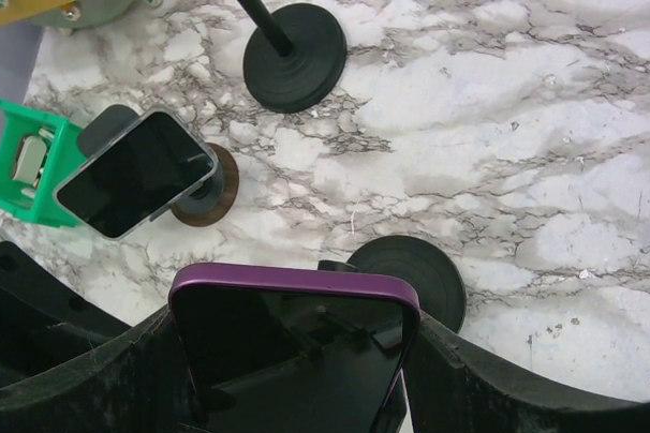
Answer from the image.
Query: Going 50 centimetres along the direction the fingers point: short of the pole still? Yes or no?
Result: No.
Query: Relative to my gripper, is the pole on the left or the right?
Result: Left.
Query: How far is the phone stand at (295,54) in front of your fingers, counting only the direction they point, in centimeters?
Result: Approx. 34.2 centimetres.
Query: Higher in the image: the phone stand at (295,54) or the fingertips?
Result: The phone stand at (295,54).
